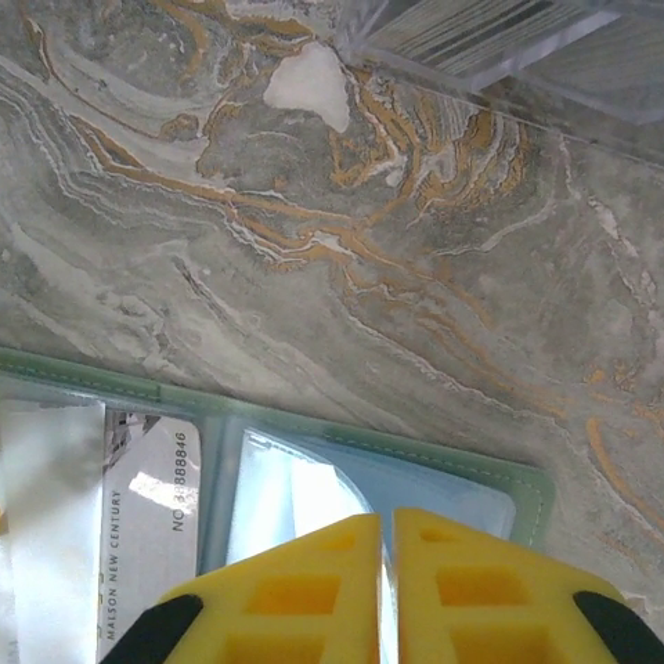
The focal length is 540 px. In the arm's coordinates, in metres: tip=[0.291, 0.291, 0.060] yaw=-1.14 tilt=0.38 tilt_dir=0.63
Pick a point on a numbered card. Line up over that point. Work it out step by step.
Numbered card: pixel (145, 512)
Where the gripper would land: (400, 461)
Gap right in the image ≈ -0.063 m
Gap up in the image ≈ -0.010 m
Image right, in the arm's axes = (cos(yaw), sin(yaw)) = (cos(-1.14), sin(-1.14)) = (0.418, -0.909)
Image up, in the arm's axes = (-sin(yaw), cos(yaw)) = (0.909, 0.418)
Move = gap right × image right + gap up × image up = -0.063 × (0.418, -0.909) + (-0.010) × (0.909, 0.418) = (-0.035, 0.053) m
New position = tip + move = (0.291, 0.291) + (-0.035, 0.053) = (0.256, 0.344) m
Length of the move = √((-0.035)² + 0.053²) = 0.064 m
Lined up already (within 0.02 m)? 0.064 ≥ 0.02, so no
